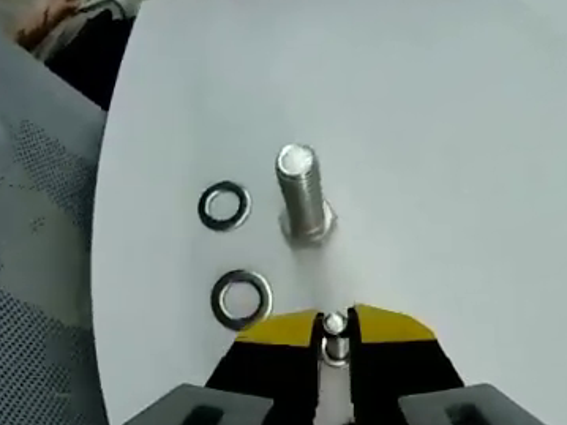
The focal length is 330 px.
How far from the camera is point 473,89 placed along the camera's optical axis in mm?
239

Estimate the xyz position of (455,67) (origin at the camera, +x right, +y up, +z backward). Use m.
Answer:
(0.156, 0.129, -0.254)

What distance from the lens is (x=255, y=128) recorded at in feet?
0.816

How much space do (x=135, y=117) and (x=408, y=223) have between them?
0.812 feet

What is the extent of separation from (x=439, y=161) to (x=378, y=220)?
0.212 feet

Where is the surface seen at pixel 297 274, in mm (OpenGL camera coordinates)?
(8, -36, -192)

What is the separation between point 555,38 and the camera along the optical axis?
10.35 inches

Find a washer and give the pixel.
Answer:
(335,329)

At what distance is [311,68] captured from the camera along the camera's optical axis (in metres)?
0.274

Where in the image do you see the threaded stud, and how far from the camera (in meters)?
(300, 195), 0.155 meters

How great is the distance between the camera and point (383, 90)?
250 millimetres

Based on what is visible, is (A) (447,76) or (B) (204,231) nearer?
(B) (204,231)

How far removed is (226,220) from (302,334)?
0.128 m

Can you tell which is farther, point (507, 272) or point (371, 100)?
point (371, 100)

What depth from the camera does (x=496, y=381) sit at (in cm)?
14.1

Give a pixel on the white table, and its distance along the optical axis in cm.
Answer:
[553, 100], 22.2 cm

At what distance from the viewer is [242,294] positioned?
191mm

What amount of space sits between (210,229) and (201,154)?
64 mm

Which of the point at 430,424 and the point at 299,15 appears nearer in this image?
the point at 430,424

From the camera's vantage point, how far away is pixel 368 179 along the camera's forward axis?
214 mm
